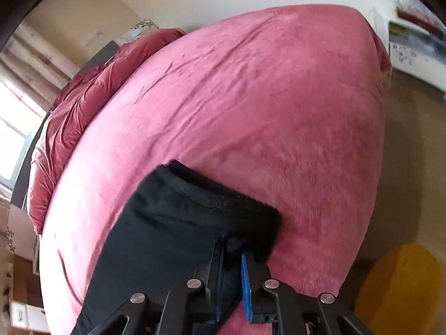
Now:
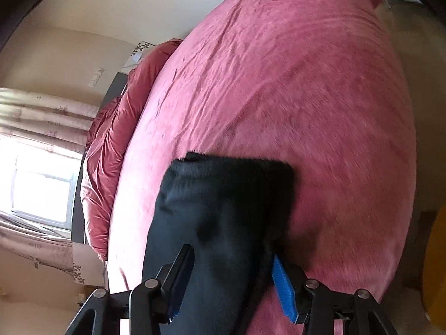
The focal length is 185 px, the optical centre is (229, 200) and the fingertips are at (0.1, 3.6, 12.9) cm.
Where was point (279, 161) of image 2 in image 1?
[270, 205]
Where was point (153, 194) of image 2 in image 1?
[114, 185]
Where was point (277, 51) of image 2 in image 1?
[288, 95]
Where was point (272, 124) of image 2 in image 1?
[267, 166]
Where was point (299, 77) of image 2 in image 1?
[302, 132]
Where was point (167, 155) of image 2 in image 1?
[141, 151]
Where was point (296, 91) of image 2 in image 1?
[296, 144]
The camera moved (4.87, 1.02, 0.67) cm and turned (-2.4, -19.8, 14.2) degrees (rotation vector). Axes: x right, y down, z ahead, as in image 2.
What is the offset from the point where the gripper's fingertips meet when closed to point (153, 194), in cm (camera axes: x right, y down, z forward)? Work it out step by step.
Match in image 1: (114, 185)
Lens distortion: too large to triangulate
Estimated depth ~ 32.2 cm
Right of the camera ~ -14.2 cm
Down from the camera ~ -1.1 cm
Offset = (right, down, depth) - fingertips = (-14.2, -1.1, 32.2) - (0.1, 3.6, 12.9) = (-14.3, -4.7, 19.3) cm
Between the fingers? no
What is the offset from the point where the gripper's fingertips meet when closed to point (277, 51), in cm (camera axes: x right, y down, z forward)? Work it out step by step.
Match in image 1: (288, 95)
Lens distortion: too large to triangulate
Estimated depth ~ 17.2 cm
Right of the camera ~ 6.1 cm
Down from the camera ~ -19.1 cm
Offset = (right, down, depth) - fingertips = (6.1, -19.1, 17.2) - (0.1, 3.6, 12.9) = (6.0, -22.7, 4.3) cm
Between the fingers? no
